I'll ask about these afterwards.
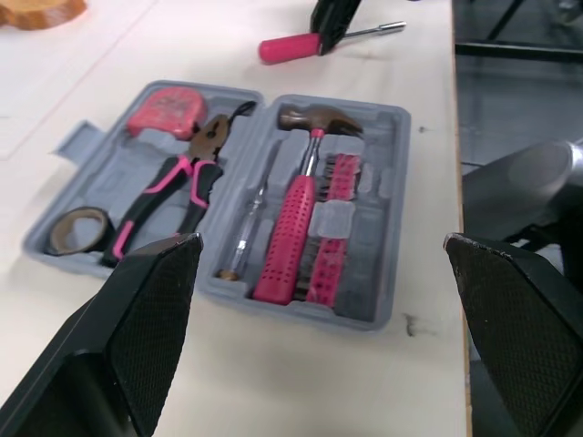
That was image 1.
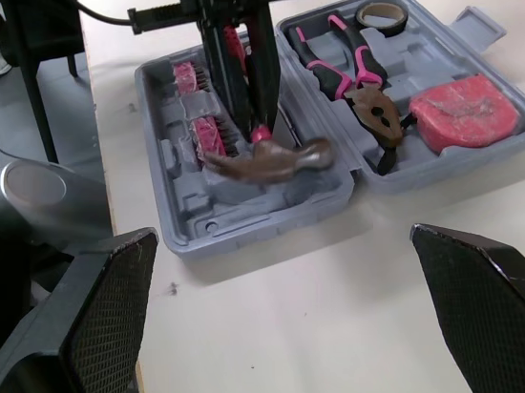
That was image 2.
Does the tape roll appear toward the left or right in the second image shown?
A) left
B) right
B) right
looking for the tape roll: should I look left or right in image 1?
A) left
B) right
A) left
